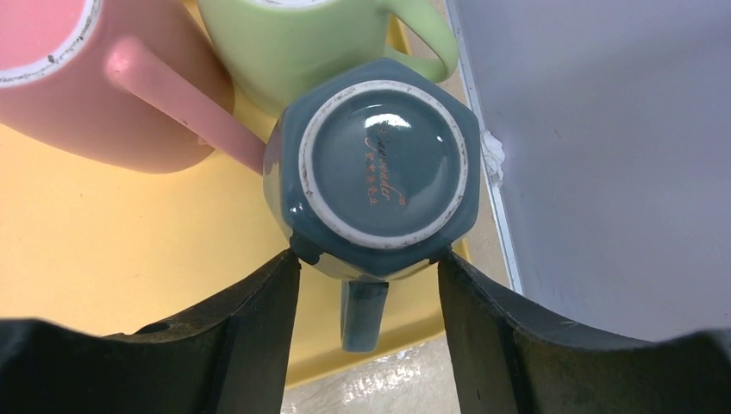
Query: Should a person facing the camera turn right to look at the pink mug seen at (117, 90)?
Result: yes
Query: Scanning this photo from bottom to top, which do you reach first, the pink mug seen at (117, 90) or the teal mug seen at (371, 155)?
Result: the teal mug
